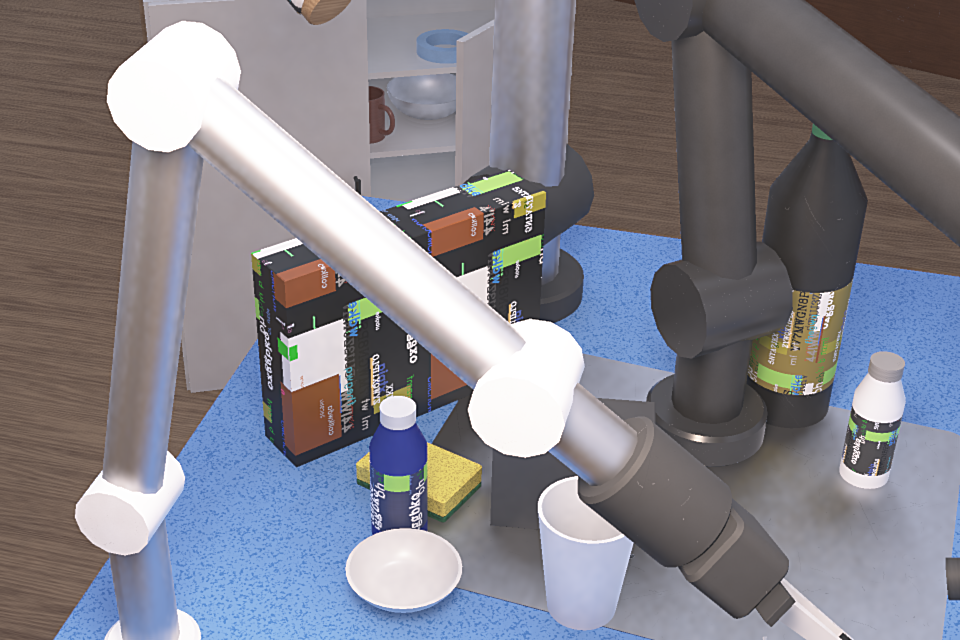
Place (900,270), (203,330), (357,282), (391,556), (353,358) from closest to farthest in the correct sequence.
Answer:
(357,282), (391,556), (353,358), (900,270), (203,330)

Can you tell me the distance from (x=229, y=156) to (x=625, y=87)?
352.0cm

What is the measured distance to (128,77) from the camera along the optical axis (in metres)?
0.801

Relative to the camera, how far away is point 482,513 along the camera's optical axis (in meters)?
1.279

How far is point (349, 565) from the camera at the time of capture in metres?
1.184

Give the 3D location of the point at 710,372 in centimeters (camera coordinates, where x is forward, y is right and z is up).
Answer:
(130.8, 21.0, -4.8)

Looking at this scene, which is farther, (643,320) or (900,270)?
(900,270)

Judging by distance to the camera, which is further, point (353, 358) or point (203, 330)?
point (203, 330)

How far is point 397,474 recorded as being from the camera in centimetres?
119.3

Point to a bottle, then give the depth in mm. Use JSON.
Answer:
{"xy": [398, 469], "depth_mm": 1190}

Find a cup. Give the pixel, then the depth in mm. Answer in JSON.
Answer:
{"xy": [577, 563], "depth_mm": 1110}

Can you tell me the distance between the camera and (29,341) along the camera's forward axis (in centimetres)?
305.8

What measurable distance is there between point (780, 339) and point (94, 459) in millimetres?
1734

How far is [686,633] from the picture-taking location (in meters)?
1.160

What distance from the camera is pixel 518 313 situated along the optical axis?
1.416 meters

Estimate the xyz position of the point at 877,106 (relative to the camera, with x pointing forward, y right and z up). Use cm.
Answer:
(101.1, 28.0, 15.1)

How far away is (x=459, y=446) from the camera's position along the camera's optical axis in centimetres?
135.9

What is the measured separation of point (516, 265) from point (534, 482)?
9.59 inches

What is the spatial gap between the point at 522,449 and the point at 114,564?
37.4cm
